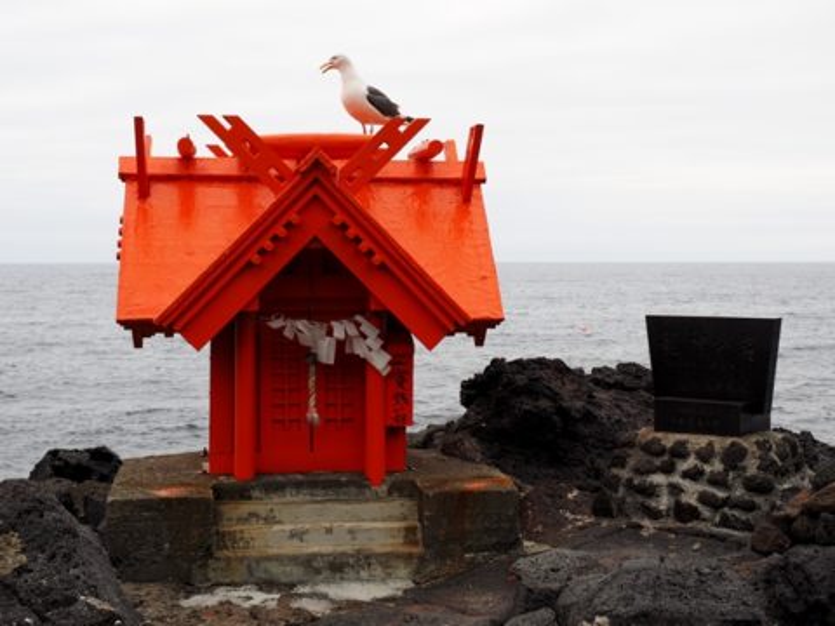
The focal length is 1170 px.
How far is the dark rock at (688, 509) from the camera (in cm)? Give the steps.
Endpoints: (672, 512), (700, 512)
Real span ~ 28.4 cm
Span in pixels = 700 - 672 = 28 px
Depth = focal length * real span / span in pixels = 1170 * 28.4 / 28 = 1186.7 cm
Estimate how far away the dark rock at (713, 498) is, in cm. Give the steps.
Endpoints: (697, 493), (724, 505)
Real span ~ 29.6 cm
Span in pixels = sqrt((724 - 697)**2 + (505 - 493)**2) = 30 px
Depth = focal length * real span / span in pixels = 1170 * 29.6 / 30 = 1154.4 cm
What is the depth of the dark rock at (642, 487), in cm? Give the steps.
Endpoints: (624, 480), (661, 492)
Real span ~ 40.3 cm
Span in pixels = sqrt((661 - 624)**2 + (492 - 480)**2) = 39 px
Depth = focal length * real span / span in pixels = 1170 * 40.3 / 39 = 1209.0 cm
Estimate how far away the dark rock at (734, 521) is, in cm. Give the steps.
Endpoints: (718, 516), (753, 524)
Real span ~ 36.1 cm
Span in pixels = sqrt((753 - 718)**2 + (524 - 516)**2) = 36 px
Depth = focal length * real span / span in pixels = 1170 * 36.1 / 36 = 1173.2 cm
